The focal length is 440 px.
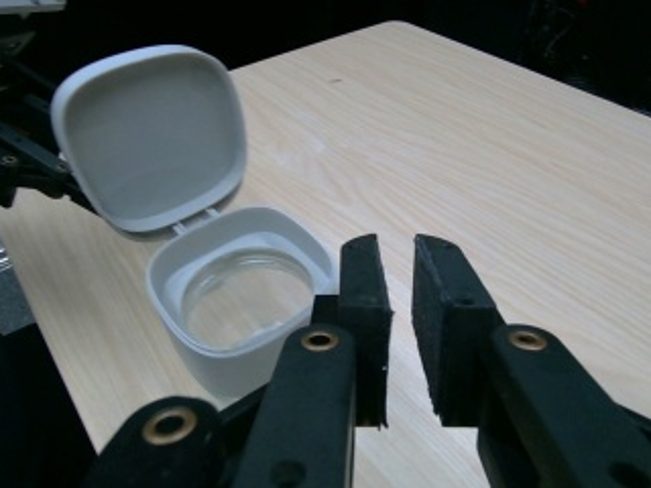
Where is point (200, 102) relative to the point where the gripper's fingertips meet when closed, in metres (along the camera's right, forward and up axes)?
(-0.072, 0.086, 0.071)

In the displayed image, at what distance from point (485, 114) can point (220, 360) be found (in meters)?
0.42

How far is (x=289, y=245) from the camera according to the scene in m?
0.23

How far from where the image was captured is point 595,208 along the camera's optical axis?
368 mm

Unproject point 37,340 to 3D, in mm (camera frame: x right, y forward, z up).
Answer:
(-251, 401, -85)

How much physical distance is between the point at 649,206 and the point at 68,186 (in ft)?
1.44

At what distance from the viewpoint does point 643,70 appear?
160.6 centimetres

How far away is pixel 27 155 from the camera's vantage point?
0.23 metres

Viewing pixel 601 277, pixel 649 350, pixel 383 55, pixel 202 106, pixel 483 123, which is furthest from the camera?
pixel 383 55

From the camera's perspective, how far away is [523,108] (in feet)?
1.60

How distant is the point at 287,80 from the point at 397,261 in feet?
1.04

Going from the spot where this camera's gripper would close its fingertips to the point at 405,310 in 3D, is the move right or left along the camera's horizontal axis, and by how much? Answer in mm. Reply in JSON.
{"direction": "right", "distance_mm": 39}

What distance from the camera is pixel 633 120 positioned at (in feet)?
1.53

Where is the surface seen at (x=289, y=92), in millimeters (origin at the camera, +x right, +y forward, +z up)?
(-41, 521, 178)

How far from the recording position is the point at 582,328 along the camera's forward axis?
0.936 feet

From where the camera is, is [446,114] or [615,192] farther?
[446,114]

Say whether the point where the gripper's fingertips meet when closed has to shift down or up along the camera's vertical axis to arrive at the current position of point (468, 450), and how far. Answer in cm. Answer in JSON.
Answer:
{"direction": "down", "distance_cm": 10.5}

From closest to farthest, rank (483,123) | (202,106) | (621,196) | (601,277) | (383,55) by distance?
1. (202,106)
2. (601,277)
3. (621,196)
4. (483,123)
5. (383,55)

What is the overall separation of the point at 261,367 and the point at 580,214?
0.32m

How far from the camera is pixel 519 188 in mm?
389

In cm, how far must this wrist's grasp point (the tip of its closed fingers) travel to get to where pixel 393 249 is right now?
23.3

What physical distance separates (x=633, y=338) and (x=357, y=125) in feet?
1.05

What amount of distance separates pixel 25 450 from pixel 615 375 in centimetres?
41.7

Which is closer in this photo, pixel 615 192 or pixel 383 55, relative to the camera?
pixel 615 192

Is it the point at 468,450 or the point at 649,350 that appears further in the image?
the point at 649,350

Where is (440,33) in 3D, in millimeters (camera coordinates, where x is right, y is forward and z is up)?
(423, 1590, 773)

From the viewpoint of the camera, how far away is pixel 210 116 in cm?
20.5
